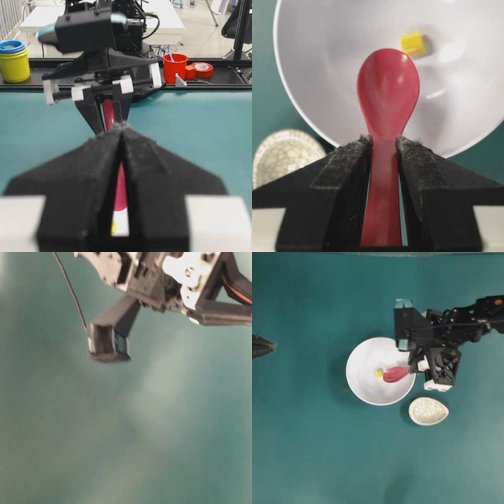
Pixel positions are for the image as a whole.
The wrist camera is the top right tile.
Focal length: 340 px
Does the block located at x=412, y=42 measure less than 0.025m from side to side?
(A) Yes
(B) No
(A)
